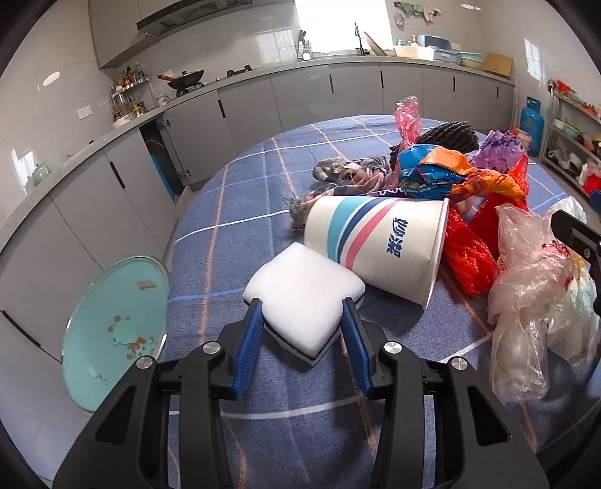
1. Which is nearer to us in this shot, the blue checked tablecloth at [233, 233] or the white sponge at [304, 275]?
The white sponge
2. Which is nearer to us in this shot, the striped paper cup at [379, 245] or the teal round plate at [113, 331]?
The striped paper cup
3. Which is nearer to us in this shot, point [323, 349] or point [264, 167]?
Point [323, 349]
